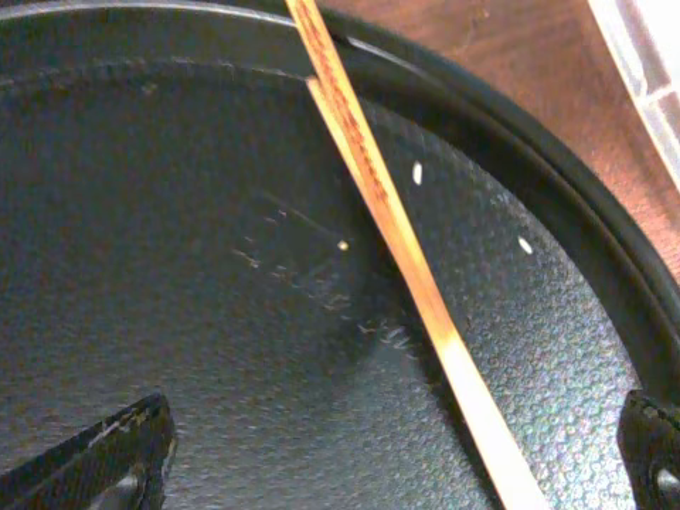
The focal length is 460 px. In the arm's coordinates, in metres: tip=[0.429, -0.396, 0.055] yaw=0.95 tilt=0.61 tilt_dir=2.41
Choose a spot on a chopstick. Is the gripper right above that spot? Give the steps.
Chopstick: at (492, 452)
Going straight down, the gripper lands at: (383, 385)
Offset right in the image ~ 0.035 m
Offset up in the image ~ -0.021 m
Image right, in the arm's axes = (cos(yaw), sin(yaw)) = (cos(0.95), sin(0.95)) = (0.582, 0.813)
Image up, in the arm's axes = (-sin(yaw), cos(yaw)) = (-0.813, 0.582)
Move = offset right * image right + offset up * image up = 0.035 * (0.582, 0.813) + (-0.021) * (-0.813, 0.582) = (0.037, 0.016) m
Target = tip + move = (0.429, -0.396) + (0.037, 0.016) = (0.466, -0.380) m
Length of the move = sqrt(0.037**2 + 0.016**2) = 0.040 m
Lined up (within 0.02 m)? 0.040 >= 0.02, so no
